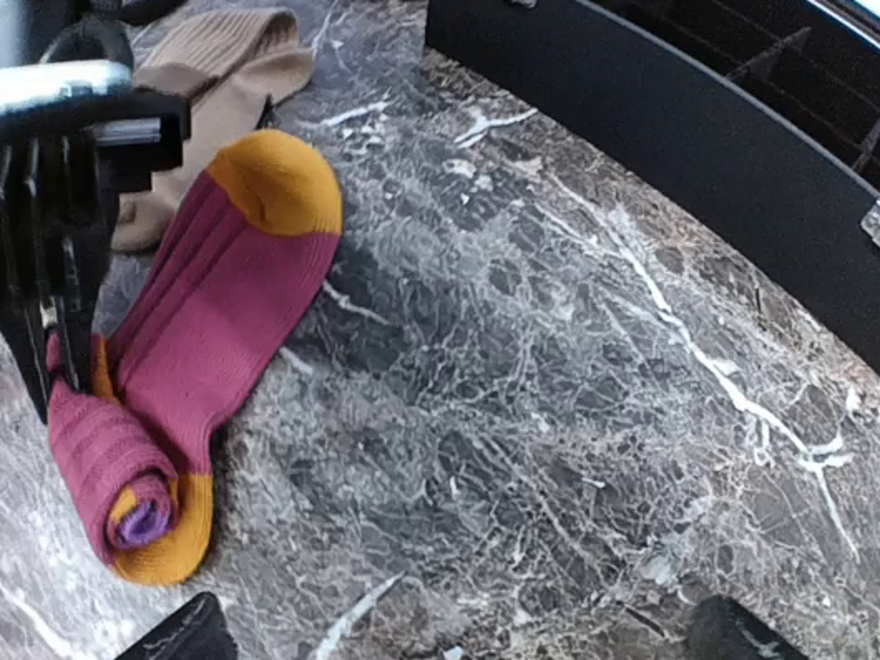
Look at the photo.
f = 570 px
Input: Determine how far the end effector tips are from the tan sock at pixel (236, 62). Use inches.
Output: 12.8 inches
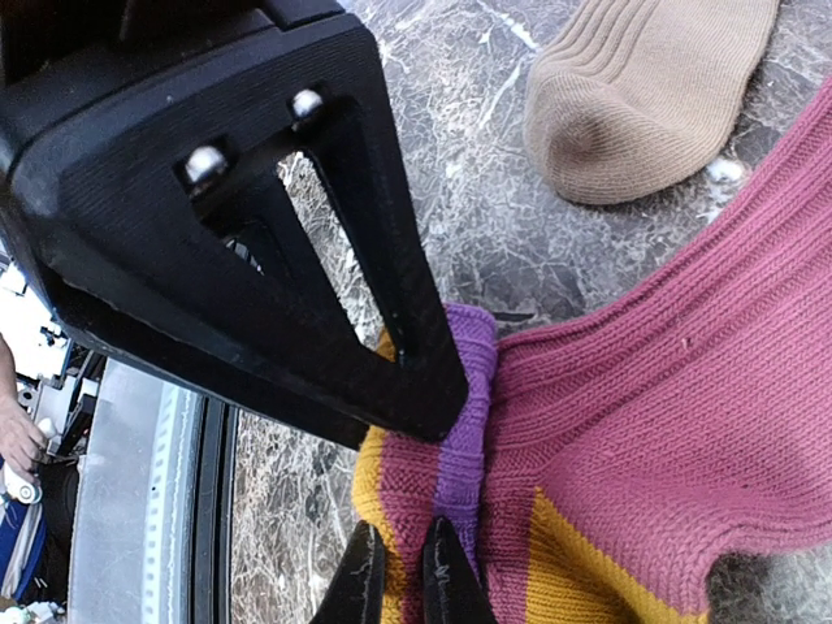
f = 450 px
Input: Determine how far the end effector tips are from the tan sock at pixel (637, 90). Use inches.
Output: 5.3 inches
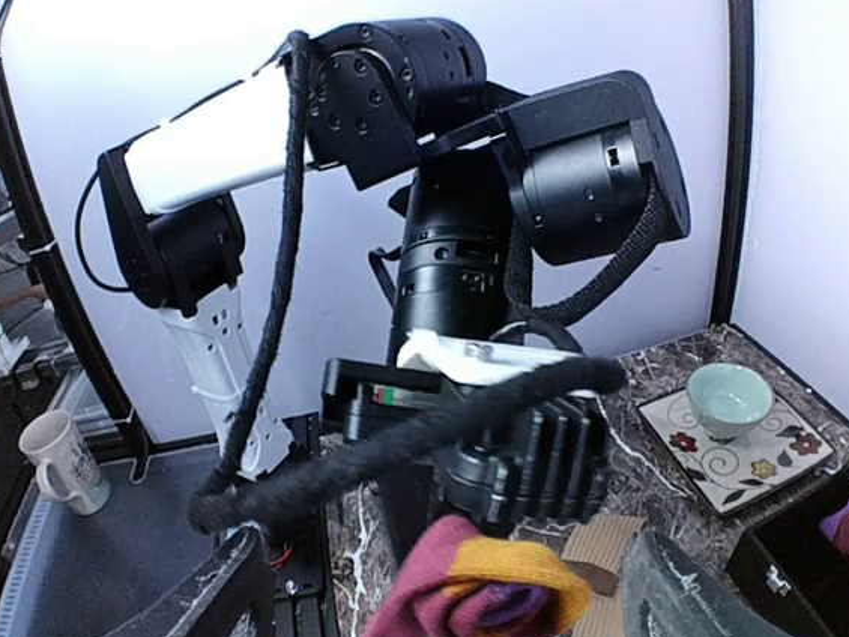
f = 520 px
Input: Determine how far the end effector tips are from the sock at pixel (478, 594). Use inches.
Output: 1.8 inches
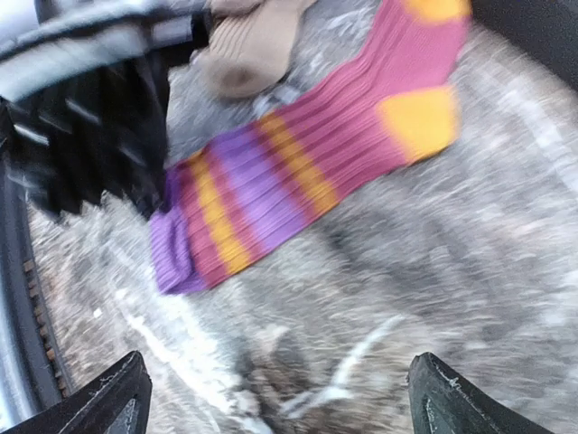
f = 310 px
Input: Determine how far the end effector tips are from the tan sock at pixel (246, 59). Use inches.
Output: 8.1 inches
